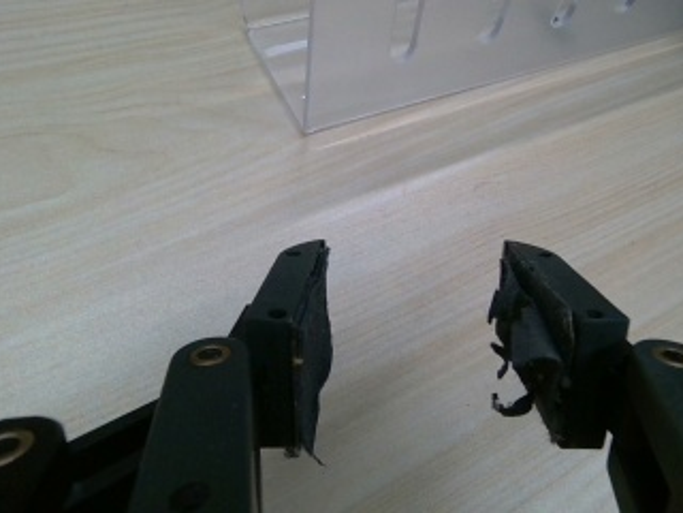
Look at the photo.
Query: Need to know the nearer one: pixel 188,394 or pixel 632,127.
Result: Pixel 188,394.
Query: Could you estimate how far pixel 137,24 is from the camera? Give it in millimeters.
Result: Roughly 198 millimeters.
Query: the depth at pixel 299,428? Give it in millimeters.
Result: Roughly 79 millimeters.
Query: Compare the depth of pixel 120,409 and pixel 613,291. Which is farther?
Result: Pixel 613,291.
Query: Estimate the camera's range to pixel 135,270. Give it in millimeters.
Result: Roughly 147 millimeters.
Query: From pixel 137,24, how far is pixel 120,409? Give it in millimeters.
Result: Roughly 156 millimeters.
